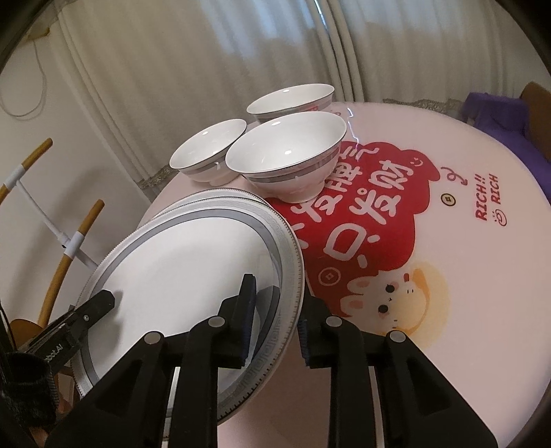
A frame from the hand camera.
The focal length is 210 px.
far object the surface at (408, 263) vs the surface at (135, 214) - the surface at (135, 214)
